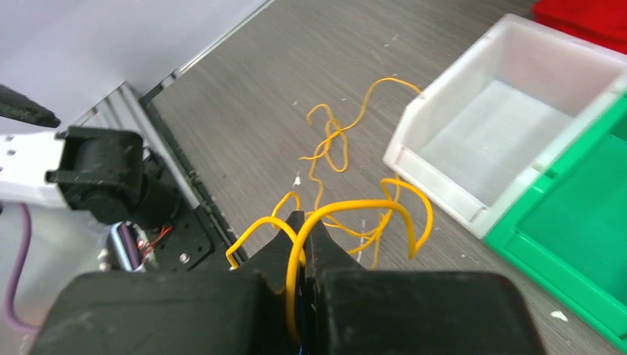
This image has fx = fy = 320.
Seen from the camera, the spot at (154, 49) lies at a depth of 59.1cm.
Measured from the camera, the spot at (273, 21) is 54.1cm away.
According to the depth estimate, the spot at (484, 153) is 33.5cm from the camera.
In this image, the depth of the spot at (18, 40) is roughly 47.1cm.
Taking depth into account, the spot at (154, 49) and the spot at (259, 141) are 32.9cm apart.
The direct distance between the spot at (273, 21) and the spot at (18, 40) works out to 38.2cm.
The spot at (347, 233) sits 34.6cm from the camera.
